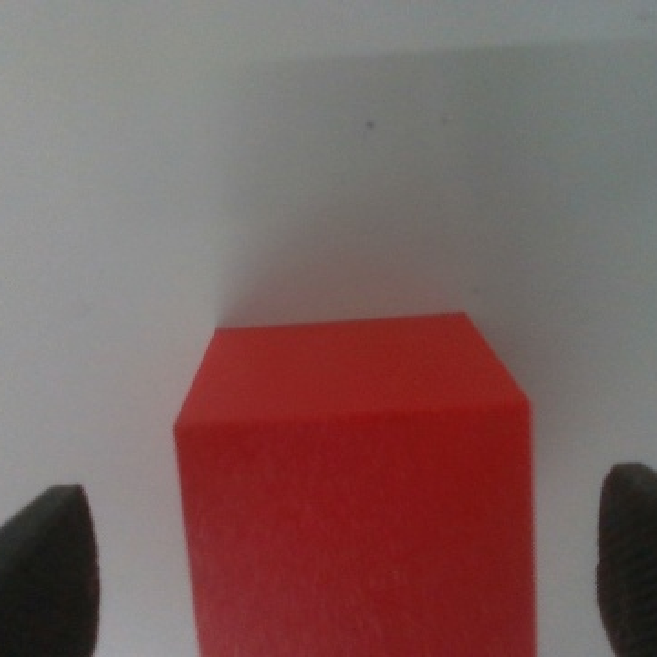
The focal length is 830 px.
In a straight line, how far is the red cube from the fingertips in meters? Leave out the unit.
0.015
